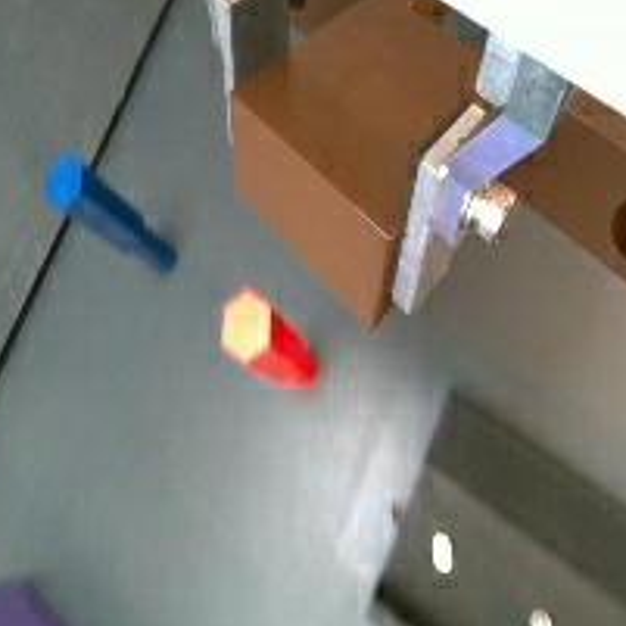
The camera sees point (x=309, y=197) at a depth of 15 centimeters.
The distance from the camera to point (x=359, y=23) is 18 centimeters.
In this image, the depth of point (x=381, y=471) is roughly 27 centimeters.
The picture puts point (x=228, y=369) at a depth of 30 centimeters.
Point (x=284, y=571) is at a depth of 27 centimeters.
